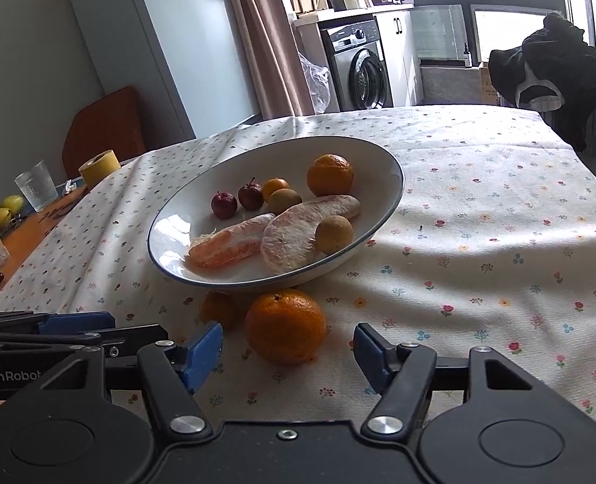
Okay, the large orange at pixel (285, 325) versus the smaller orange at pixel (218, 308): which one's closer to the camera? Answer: The large orange
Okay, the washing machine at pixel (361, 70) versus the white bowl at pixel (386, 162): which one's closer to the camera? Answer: The white bowl
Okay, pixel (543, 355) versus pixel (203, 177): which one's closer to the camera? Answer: Pixel (543, 355)
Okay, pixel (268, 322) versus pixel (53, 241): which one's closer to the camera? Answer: Pixel (268, 322)
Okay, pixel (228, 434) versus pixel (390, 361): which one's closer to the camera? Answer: Pixel (228, 434)
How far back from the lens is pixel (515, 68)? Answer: ~81.1 centimetres
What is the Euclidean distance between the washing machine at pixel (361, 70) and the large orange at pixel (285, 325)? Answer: ~184.7 centimetres
